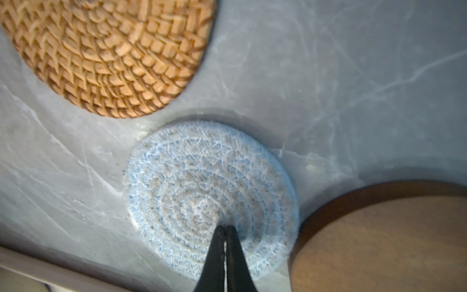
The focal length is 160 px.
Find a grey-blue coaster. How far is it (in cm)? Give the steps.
Location: (210, 192)
Endpoints: (127, 200), (297, 200)
Apparent size = 297 − 127 = 170 px
Real size ≈ 9.8 cm
Distance from the camera = focal length × real size ÷ apparent size = 160 × 9.8 ÷ 170 = 9.2 cm
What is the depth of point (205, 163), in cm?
8.3
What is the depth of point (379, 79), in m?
0.064
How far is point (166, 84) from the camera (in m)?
0.076
